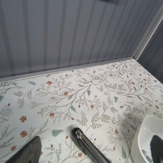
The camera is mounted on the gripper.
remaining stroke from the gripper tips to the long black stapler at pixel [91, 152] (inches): 4.4
